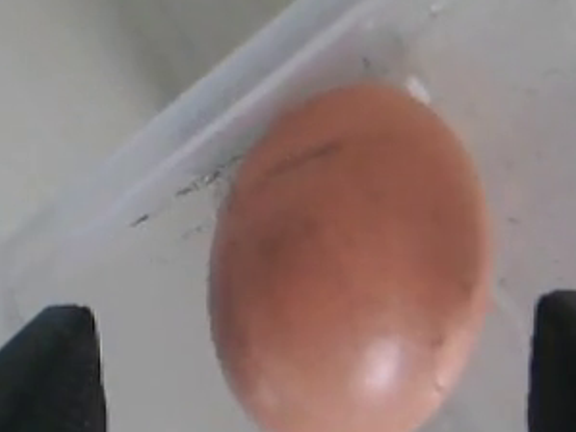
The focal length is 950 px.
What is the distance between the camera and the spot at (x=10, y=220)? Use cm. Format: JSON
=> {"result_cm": 20.3}
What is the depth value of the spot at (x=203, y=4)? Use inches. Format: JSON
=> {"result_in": 6.8}
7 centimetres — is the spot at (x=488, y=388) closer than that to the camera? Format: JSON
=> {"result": false}
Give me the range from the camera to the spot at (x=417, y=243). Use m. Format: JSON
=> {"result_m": 0.127}
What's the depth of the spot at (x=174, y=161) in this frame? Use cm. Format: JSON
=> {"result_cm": 18.5}
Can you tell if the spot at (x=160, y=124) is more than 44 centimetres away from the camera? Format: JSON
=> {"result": false}
